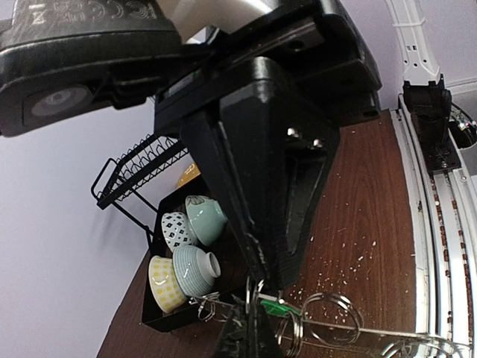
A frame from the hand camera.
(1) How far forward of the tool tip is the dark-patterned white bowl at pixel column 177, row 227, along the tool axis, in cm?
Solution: 36.3 cm
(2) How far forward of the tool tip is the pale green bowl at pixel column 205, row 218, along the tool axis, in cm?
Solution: 36.3 cm
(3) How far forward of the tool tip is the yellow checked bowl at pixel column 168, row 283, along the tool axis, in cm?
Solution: 23.8 cm
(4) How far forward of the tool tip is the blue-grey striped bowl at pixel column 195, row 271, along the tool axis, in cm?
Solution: 24.6 cm
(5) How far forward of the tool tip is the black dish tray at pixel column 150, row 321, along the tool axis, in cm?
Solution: 19.0 cm
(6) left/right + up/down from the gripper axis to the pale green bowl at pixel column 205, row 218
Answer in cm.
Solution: left 8.9 cm, then down 18.2 cm
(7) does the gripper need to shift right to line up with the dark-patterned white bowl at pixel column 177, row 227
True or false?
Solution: false
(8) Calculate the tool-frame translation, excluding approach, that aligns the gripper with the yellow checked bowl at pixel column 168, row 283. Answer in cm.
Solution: left 14.5 cm, then down 24.7 cm
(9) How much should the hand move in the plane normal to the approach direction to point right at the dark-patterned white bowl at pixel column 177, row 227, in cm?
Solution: left 15.2 cm, then down 20.9 cm
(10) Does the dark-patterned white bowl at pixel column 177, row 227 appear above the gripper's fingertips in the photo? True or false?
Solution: true
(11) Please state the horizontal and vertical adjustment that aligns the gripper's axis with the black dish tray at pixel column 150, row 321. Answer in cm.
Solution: left 18.2 cm, then down 31.0 cm
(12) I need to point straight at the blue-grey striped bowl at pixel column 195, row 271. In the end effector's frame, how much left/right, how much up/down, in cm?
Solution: left 9.1 cm, then down 21.8 cm
